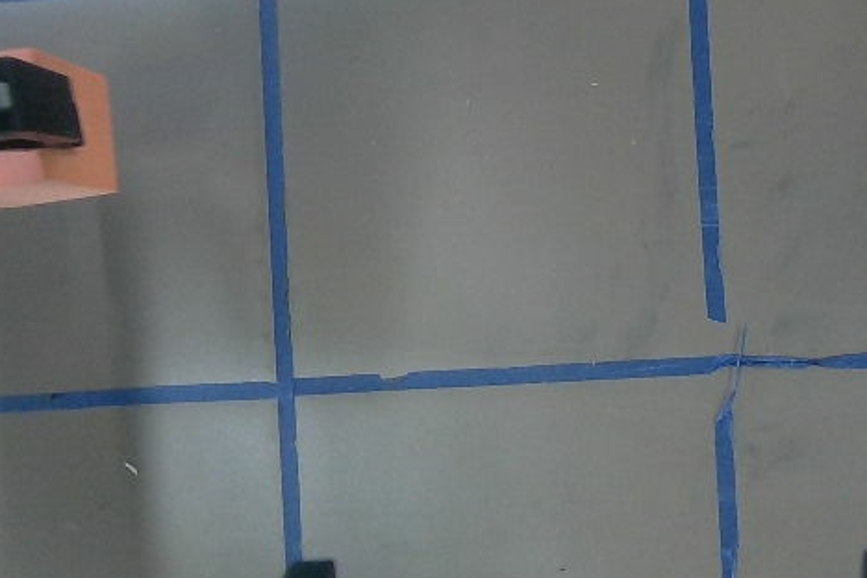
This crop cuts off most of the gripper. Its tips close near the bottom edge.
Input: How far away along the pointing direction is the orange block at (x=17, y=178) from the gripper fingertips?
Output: 178 mm
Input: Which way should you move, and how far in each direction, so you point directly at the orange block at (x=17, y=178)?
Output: 212 mm left, 73 mm up
